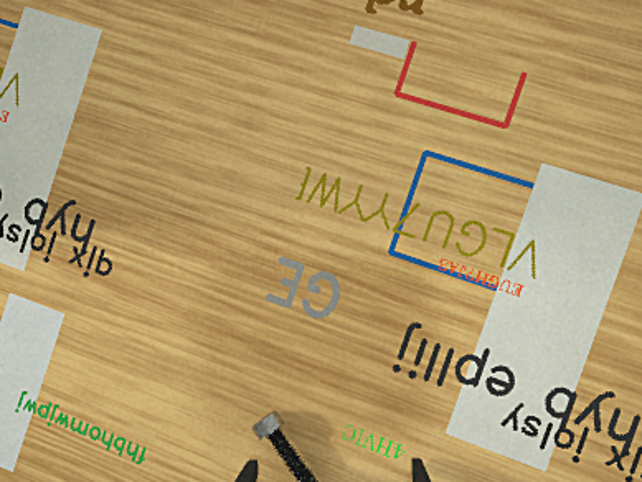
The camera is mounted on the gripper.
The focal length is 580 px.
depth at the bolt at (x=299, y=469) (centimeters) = 14.2
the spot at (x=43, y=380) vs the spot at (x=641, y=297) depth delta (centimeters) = 3.2
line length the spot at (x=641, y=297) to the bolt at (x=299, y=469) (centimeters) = 9.3
